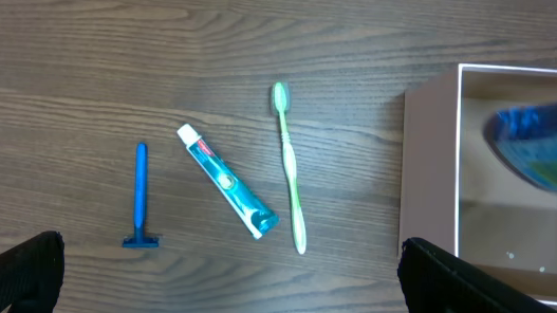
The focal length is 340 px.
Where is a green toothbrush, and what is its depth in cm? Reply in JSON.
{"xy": [279, 90], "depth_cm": 37.6}
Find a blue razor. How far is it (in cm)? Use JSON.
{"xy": [138, 241], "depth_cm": 36.9}
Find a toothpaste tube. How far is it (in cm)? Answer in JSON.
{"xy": [258, 217], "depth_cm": 36.9}
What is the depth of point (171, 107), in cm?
39.9
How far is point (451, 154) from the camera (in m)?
0.284
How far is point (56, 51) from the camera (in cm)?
41.4
